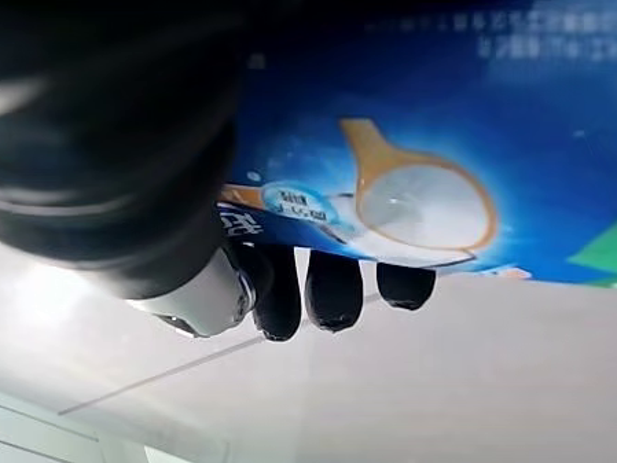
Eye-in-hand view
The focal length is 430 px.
What's the camera's distance to the surface at (279, 319) (inches)?
Answer: 6.0
What's the camera's distance to the surface at (260, 113) (inches)?
Answer: 3.2
What's the camera's distance to the surface at (175, 144) (inches)?
Answer: 2.4
What's the camera's distance to the surface at (450, 25) (inches)?
Answer: 2.4
What's the camera's distance to the surface at (588, 258) (inches)?
Answer: 2.8
What's the camera's distance to the surface at (484, 58) (inches)?
Answer: 2.3
distance from camera to the surface at (494, 151) (inches)?
Answer: 2.5
Length of the straight line joining the surface at (494, 151) and the surface at (588, 258) (inches)?
Answer: 1.0
